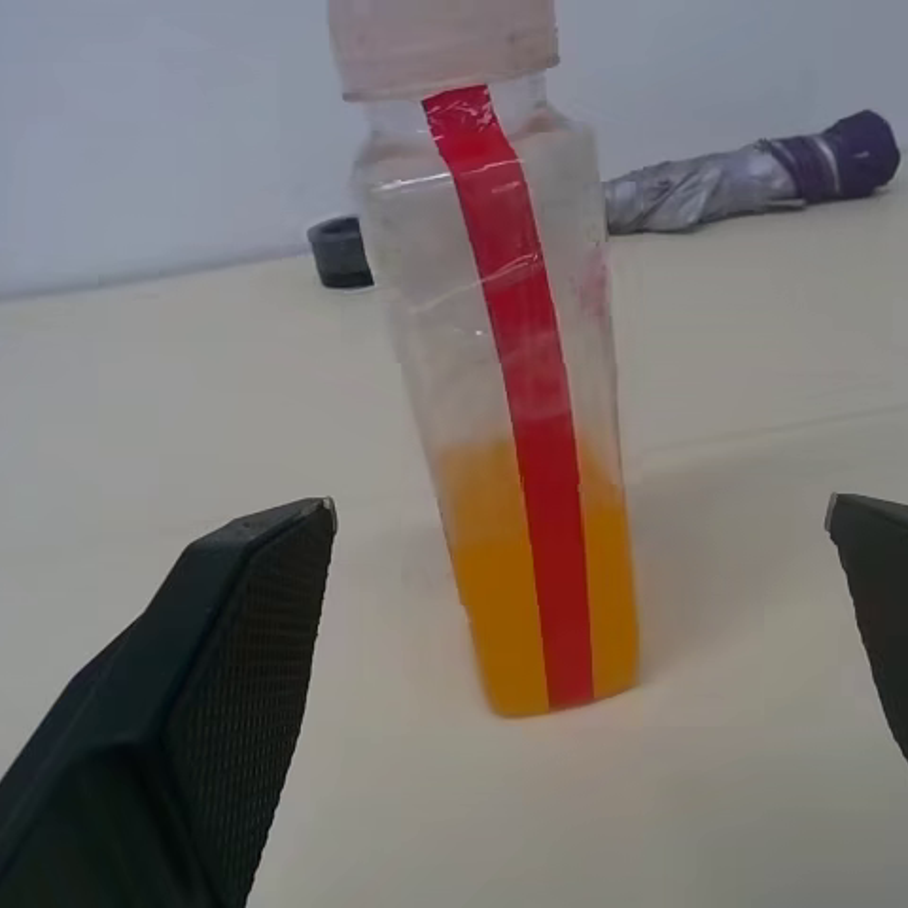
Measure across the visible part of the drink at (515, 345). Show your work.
Physical size ~ 4.2 cm
Endpoints: (400, 363), (612, 331)
Size in pixels = sqrt((612 - 400)**2 + (363 - 331)**2) = 214 px
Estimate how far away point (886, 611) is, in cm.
9.0
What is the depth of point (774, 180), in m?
0.51
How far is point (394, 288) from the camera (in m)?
0.14
